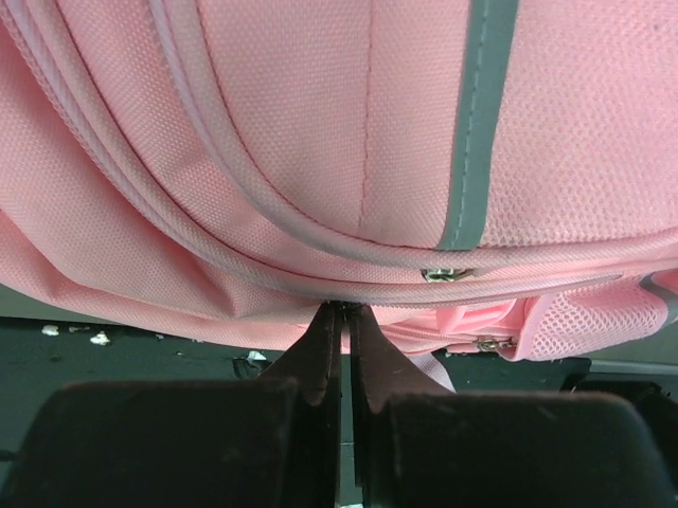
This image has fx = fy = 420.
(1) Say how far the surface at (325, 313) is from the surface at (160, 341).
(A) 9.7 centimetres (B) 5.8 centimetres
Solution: A
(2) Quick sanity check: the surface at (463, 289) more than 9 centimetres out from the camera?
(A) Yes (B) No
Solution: A
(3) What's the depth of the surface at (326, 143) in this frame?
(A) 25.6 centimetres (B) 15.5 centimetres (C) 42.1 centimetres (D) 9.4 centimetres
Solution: D
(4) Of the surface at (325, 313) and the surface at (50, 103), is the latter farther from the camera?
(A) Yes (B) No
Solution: B
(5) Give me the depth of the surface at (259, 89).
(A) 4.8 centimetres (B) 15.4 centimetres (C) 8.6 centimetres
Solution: C
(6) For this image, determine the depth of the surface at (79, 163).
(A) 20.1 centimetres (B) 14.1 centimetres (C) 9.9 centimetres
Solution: C
